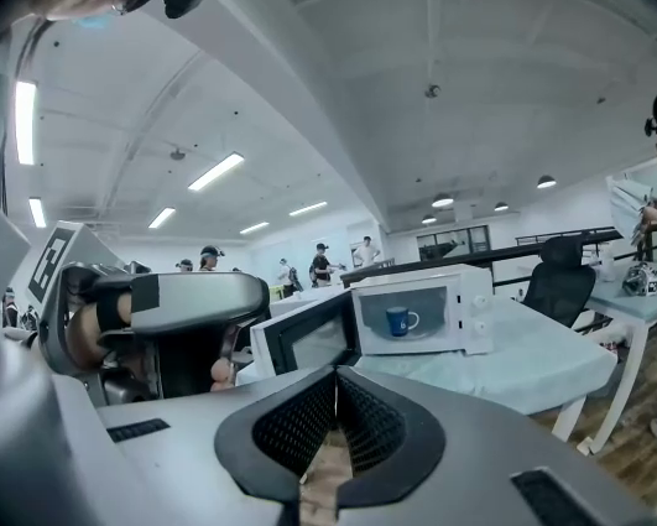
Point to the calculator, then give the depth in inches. Calculator not visible
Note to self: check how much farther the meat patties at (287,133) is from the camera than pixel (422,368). Not visible
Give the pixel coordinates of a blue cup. (402,321)
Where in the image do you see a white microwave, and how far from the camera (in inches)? (474,316), 16.3 inches
